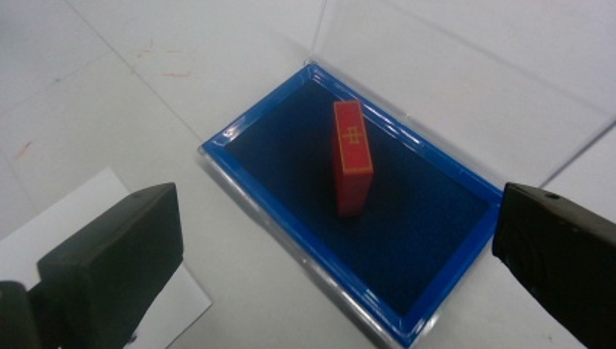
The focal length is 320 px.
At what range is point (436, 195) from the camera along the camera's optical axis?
5.78 inches

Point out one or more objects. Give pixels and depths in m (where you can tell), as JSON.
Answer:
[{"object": "clear lid", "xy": [449, 66]}, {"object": "red block", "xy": [352, 156], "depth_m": 0.110}]

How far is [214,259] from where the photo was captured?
15.3 cm

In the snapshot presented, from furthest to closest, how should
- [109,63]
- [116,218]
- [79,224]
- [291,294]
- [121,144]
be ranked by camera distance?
[109,63] > [121,144] > [79,224] > [291,294] > [116,218]

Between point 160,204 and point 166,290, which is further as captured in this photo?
point 166,290

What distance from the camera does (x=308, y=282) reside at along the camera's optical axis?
0.15 m

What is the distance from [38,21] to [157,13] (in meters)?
0.09

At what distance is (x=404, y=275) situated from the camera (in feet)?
0.43

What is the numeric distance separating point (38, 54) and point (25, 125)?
66mm

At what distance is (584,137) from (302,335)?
0.18m

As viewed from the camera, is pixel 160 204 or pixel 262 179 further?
pixel 262 179

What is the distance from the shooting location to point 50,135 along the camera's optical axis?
19.4cm

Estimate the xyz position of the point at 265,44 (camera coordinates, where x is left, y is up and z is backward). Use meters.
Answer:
(0.029, 0.093, -0.223)

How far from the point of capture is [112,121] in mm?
197

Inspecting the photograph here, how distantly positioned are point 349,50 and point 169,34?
0.13 meters

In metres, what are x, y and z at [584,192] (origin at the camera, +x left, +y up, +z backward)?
(-0.142, -0.009, -0.160)

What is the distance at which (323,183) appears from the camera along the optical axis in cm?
15.2

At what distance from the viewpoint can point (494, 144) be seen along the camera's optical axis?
0.17 metres
